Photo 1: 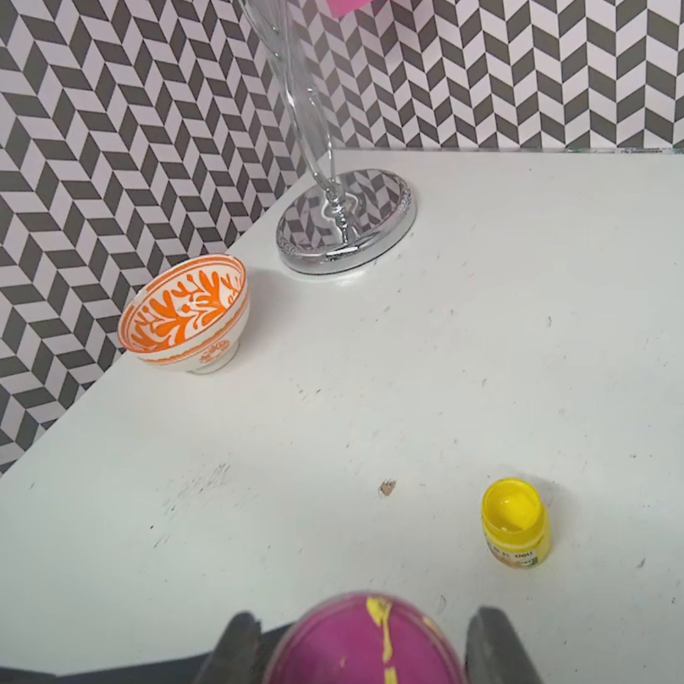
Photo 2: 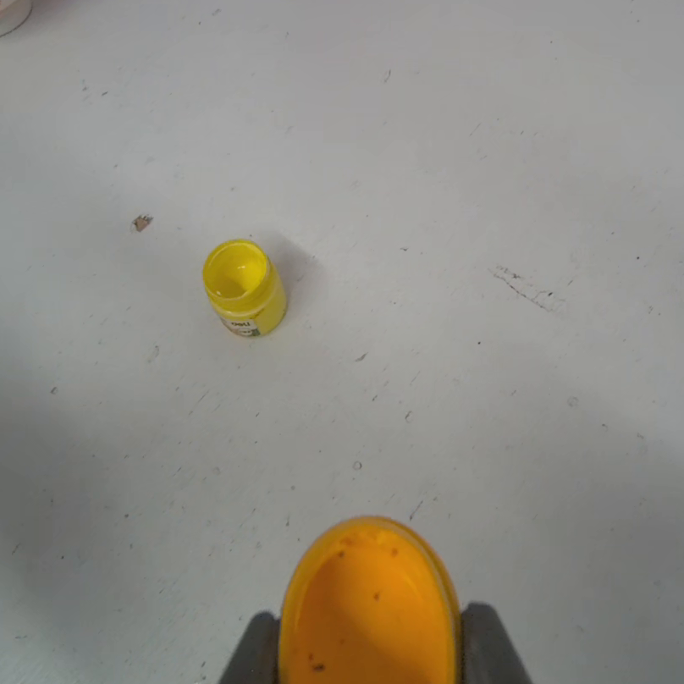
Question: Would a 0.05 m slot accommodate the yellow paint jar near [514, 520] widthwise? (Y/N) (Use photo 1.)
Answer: Y

